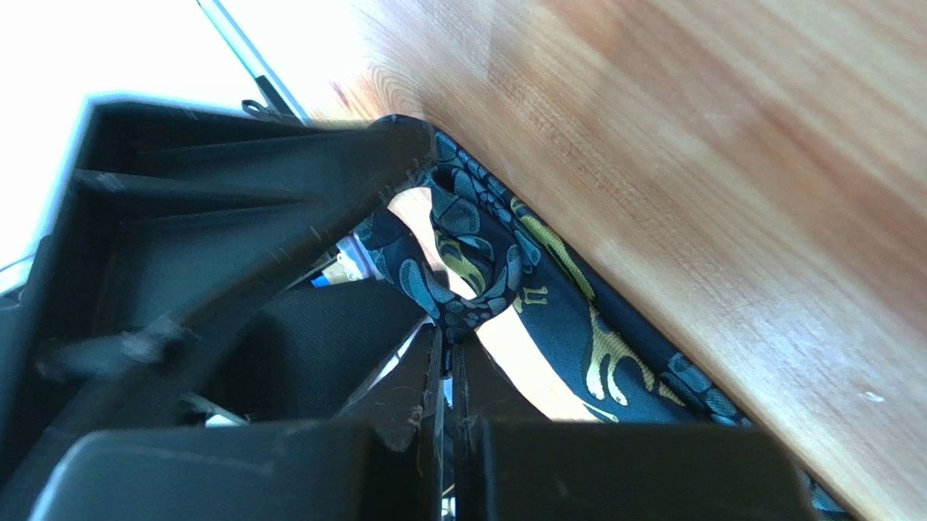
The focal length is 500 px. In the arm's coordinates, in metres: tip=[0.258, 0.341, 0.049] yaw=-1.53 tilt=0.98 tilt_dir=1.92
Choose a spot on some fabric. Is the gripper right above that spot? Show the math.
Fabric: pixel (622, 367)
Going straight down, the gripper lands at: (513, 291)
Offset right in the image: about 0.039 m
Offset up in the image: about 0.012 m (measured in the arm's xy plane; from this camera angle, the point appears below the landing spot)
Image right, in the arm's axes = (cos(yaw), sin(yaw)) = (cos(-1.53), sin(-1.53)) = (0.041, -0.999)
Image up, in the arm's axes = (-sin(yaw), cos(yaw)) = (0.999, 0.041)
Move = offset right * image right + offset up * image up = 0.039 * (0.041, -0.999) + 0.012 * (0.999, 0.041) = (0.014, -0.038) m
New position = tip + move = (0.258, 0.341) + (0.014, -0.038) = (0.272, 0.303) m
Length of the move = sqrt(0.014^2 + (-0.038)^2) = 0.040 m
Lined up (within 0.02 m)? 0.040 >= 0.02, so no
